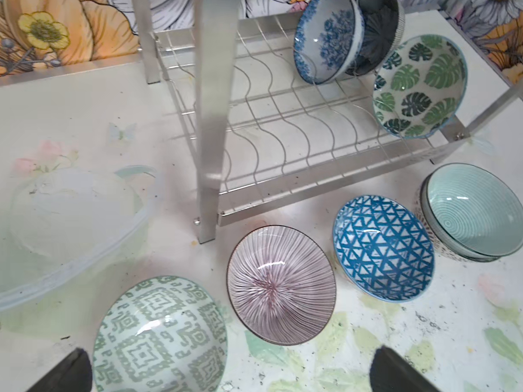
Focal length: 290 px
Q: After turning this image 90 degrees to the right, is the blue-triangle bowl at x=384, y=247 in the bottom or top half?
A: Bottom.
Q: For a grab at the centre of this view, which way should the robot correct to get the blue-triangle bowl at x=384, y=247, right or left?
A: Right.
